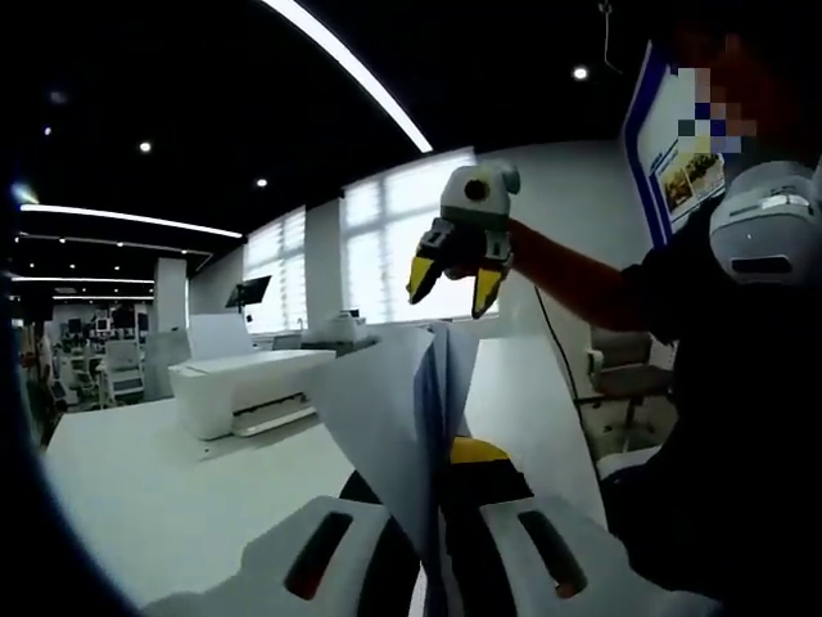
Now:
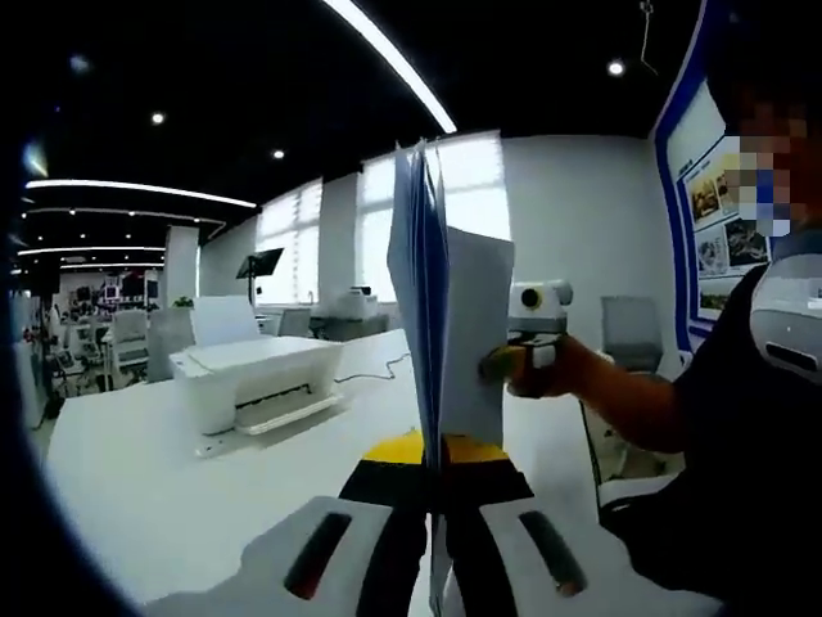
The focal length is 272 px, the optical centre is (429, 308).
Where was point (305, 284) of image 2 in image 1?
[293, 312]
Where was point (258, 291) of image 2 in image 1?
[248, 319]
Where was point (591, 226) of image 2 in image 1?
[570, 231]
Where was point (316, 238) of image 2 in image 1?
[302, 265]
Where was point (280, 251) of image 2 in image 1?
[268, 278]
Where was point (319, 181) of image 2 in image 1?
[301, 210]
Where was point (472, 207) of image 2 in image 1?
hidden
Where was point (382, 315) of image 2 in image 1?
[372, 337]
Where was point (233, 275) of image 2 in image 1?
[222, 305]
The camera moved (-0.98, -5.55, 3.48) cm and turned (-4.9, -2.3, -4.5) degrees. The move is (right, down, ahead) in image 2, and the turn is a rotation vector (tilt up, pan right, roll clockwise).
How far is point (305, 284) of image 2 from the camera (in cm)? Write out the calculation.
Match in image 1: (293, 312)
Lens distortion: too large to triangulate
Depth by eye: about 343.0 cm
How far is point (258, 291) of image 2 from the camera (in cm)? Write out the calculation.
Match in image 1: (248, 319)
Lens distortion: too large to triangulate
Depth by eye: about 238.6 cm
